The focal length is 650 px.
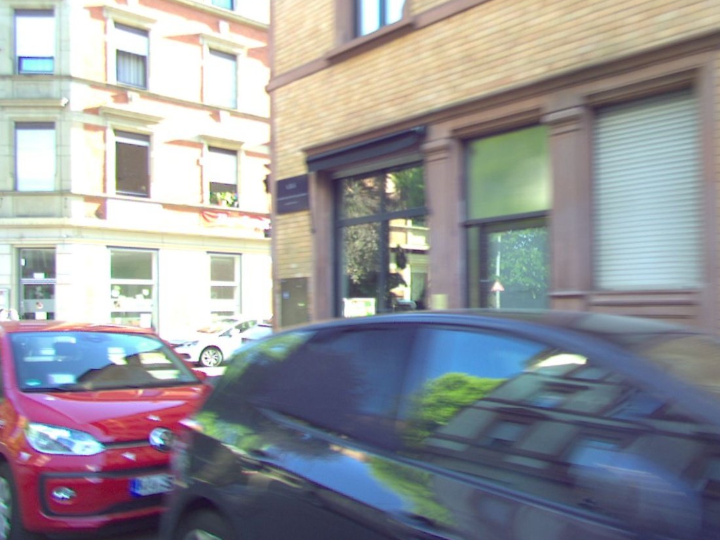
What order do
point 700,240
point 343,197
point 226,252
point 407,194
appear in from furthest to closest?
point 226,252 > point 407,194 > point 343,197 > point 700,240

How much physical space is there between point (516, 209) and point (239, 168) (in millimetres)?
18001

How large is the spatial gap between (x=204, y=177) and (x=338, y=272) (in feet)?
52.0

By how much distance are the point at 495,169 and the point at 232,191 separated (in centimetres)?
2262

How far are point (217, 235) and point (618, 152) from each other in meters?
19.4

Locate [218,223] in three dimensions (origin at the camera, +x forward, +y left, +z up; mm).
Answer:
(24289, 4916, 1587)

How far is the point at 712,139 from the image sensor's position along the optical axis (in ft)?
17.2

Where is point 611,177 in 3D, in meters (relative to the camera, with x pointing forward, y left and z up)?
(6.16, -2.46, 0.89)

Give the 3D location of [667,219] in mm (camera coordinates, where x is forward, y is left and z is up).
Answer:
(5720, -2829, 459)

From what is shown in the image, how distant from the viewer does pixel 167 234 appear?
2306cm

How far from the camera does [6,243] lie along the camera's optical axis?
21739 mm

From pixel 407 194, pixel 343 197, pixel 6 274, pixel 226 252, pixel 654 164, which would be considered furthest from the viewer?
pixel 226 252

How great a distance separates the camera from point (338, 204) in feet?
31.2

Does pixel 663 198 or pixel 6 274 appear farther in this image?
pixel 6 274

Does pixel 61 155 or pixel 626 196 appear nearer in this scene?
pixel 626 196

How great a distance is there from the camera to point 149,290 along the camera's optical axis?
2651 cm

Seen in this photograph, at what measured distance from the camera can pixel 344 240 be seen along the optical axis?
9.61 m

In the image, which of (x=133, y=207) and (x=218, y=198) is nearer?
(x=133, y=207)

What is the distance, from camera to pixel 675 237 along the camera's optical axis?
5.64 m

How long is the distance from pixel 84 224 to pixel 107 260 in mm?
1267

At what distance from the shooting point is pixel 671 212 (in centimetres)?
569

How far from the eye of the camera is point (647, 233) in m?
5.85

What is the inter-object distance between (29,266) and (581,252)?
25.2 metres
